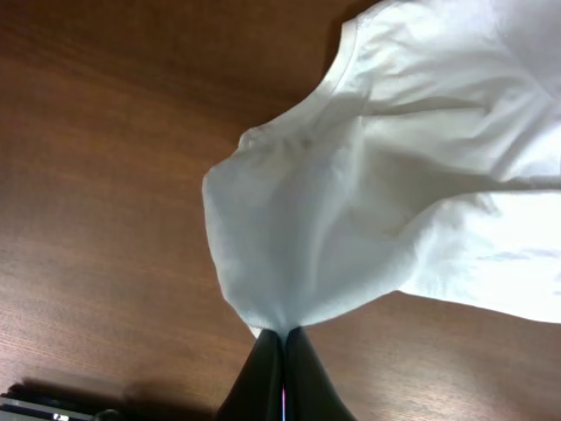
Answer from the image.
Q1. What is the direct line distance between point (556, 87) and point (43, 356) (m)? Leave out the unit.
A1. 0.603

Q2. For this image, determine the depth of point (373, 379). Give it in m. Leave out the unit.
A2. 0.407

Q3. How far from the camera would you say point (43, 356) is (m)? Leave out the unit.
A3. 0.386

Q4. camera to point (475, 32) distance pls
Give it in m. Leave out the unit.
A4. 0.388

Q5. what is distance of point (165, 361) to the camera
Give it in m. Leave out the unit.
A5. 0.394

